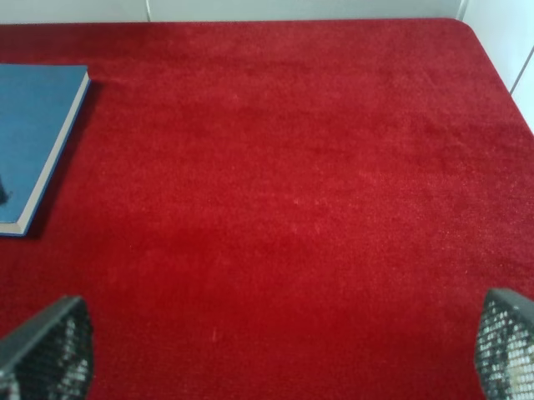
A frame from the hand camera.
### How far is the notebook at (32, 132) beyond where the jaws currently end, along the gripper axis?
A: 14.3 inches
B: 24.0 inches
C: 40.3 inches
A: 14.3 inches

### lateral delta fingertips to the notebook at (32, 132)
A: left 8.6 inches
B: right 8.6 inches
A: left 8.6 inches

